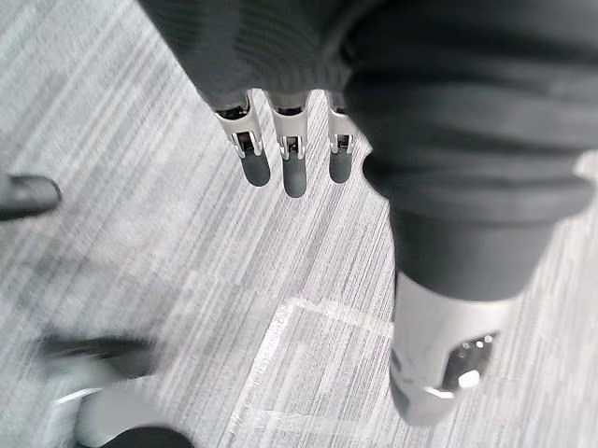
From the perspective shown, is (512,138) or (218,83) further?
(218,83)

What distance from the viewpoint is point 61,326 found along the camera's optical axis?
46.0 centimetres

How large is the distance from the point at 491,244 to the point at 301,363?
2.152 ft

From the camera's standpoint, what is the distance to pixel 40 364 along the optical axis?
44.4cm

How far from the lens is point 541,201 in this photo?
0.164 ft

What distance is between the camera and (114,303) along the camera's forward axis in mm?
494

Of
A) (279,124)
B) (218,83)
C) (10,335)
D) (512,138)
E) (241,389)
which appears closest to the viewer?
(512,138)

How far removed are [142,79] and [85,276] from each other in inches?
14.23

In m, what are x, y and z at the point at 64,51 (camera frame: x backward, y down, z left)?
(-0.461, -0.298, 0.403)

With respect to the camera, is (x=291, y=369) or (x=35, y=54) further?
(x=291, y=369)

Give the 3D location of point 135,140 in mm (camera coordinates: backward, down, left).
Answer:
(-508, -165, 309)

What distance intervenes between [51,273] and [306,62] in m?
0.577

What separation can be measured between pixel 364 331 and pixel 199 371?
41.0cm

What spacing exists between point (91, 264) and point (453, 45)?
592 millimetres

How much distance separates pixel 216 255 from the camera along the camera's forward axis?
0.555m

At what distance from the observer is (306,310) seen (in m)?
0.641

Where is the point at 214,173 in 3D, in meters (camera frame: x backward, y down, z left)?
(-0.562, -0.118, 0.186)

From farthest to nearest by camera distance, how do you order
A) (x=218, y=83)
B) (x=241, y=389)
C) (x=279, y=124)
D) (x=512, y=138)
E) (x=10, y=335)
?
1. (x=241, y=389)
2. (x=10, y=335)
3. (x=279, y=124)
4. (x=218, y=83)
5. (x=512, y=138)

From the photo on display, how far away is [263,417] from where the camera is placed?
0.593 metres

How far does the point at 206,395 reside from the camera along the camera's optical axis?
0.547 metres

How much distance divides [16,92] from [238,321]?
1.720 ft

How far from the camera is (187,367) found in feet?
1.741

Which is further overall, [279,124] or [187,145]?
[187,145]
